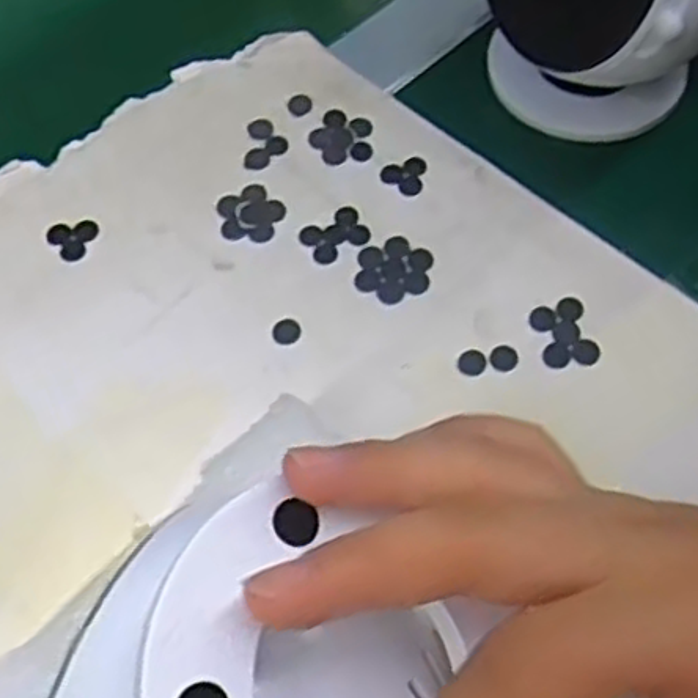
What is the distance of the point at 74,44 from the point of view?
1.230 m

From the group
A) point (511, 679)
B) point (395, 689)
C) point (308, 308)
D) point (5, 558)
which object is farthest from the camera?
point (308, 308)

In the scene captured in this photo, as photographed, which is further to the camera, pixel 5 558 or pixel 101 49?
pixel 101 49

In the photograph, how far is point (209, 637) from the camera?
0.180 m

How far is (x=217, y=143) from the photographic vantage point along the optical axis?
1.348ft

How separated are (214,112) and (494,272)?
141 mm

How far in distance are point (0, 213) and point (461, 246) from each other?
0.599 feet

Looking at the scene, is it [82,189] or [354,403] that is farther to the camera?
[82,189]

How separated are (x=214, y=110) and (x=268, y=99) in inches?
0.90

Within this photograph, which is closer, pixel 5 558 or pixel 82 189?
pixel 5 558

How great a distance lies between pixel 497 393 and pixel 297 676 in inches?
6.53

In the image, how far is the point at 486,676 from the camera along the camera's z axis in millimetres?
175

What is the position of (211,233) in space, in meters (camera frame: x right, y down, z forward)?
(-0.053, -0.046, 0.391)

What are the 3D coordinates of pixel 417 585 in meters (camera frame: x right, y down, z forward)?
(0.013, 0.043, 0.177)

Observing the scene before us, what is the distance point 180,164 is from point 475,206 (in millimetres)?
123

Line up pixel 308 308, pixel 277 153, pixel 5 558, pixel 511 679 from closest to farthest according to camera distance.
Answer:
pixel 511 679 < pixel 5 558 < pixel 308 308 < pixel 277 153

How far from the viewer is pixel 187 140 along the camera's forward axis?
413 mm

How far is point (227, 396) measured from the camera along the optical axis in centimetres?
35.5

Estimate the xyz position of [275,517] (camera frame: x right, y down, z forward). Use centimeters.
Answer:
(-1.4, 3.4, 19.6)

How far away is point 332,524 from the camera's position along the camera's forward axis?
0.200 meters

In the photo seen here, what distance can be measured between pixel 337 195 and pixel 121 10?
921mm

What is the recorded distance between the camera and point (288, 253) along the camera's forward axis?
1.257ft

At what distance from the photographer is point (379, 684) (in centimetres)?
20.9
